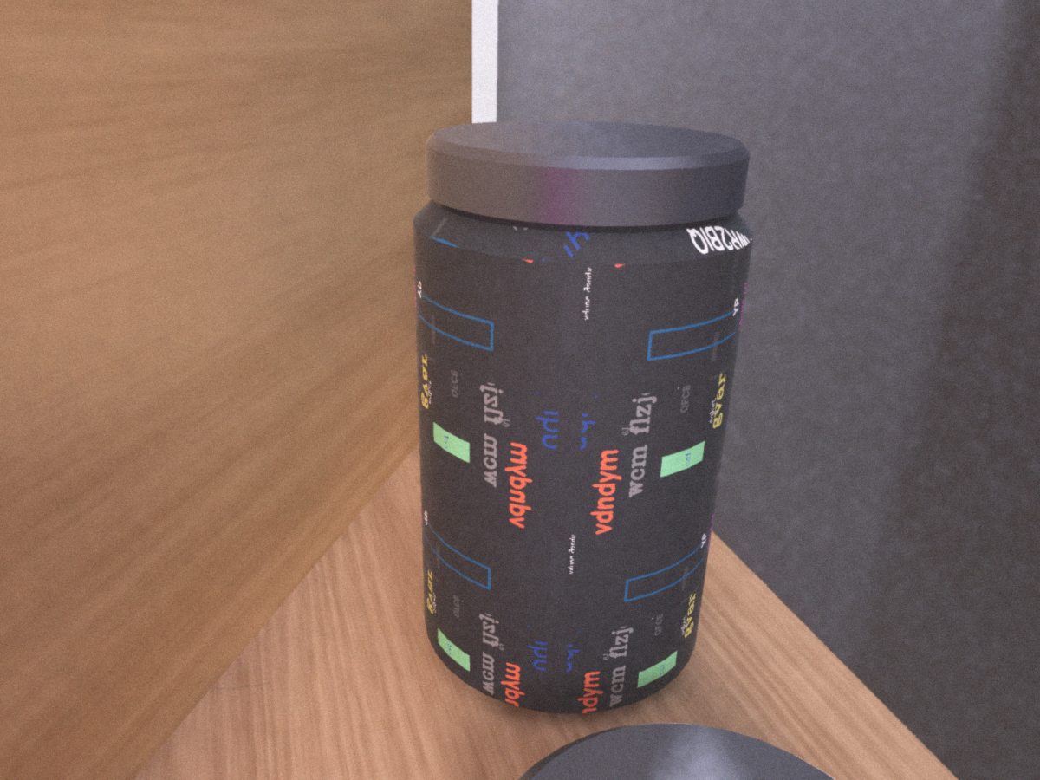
Q: How much distance separates the camera from the jar at pixel (574,399), in m? Roughly is fine.
A: Close to 0.17 m.
Q: Looking at this photo, what's the depth of the surface at (563,311), in m? Roughly is fine.
A: Somewhere near 0.16 m.
Q: How far is the surface at (811,661) located from the jar at pixel (574,399), in m? Roughly is fine.
A: Around 0.13 m, point to point.
Q: What is the distance between the camera and the surface at (608,685), in m? Roughly is fine.
A: 0.21 m from the camera.
Q: What is the distance between the camera and the surface at (668,601), in m? Roughly is fine.
A: It's 0.20 m away.
Q: Is the surface at (640,583) or the surface at (811,661) the nearer one?
A: Pretty sure it's the surface at (640,583).
